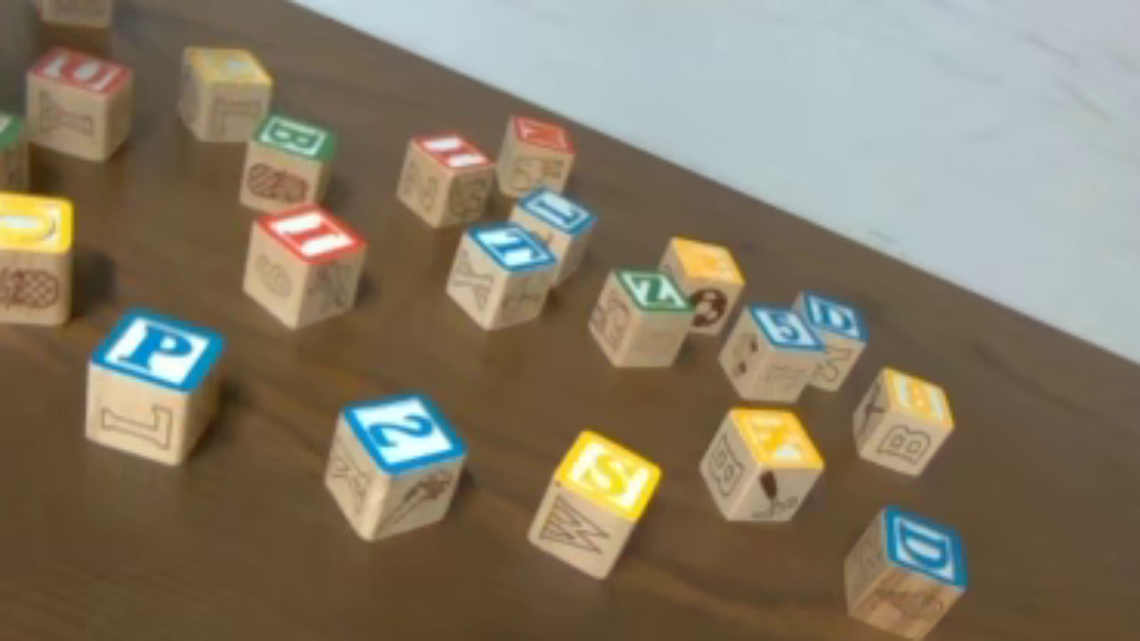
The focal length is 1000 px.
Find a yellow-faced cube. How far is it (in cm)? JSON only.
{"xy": [605, 482], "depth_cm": 31.9}
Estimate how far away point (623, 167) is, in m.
0.577
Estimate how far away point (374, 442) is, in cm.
29.6
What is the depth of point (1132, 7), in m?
0.515
